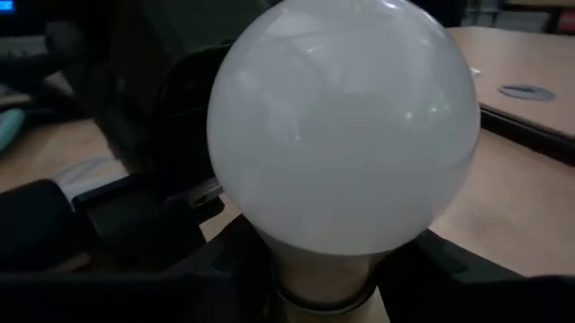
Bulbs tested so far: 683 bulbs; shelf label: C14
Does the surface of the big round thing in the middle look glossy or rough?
It looks smooth and glossy, with small bright reflections on it.
Where along the depth axis is the surface at (x=548, y=140), counting from the camera?
30.3 centimeters
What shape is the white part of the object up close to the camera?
Round, like a globe
Measure how far the surface at (x=548, y=140) and the surface at (x=60, y=179) are from each other.
49.2 centimeters
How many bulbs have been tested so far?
So far, 683 bulbs have been tested.
please estimate depth for the surface at (x=384, y=294)
9.1 centimeters
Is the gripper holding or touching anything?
It appears to be holding a light bulb by its narrow base, between dark fingers at the bottom of the view.
The spot at (x=325, y=276) is how far from the camera?
7.1 centimeters
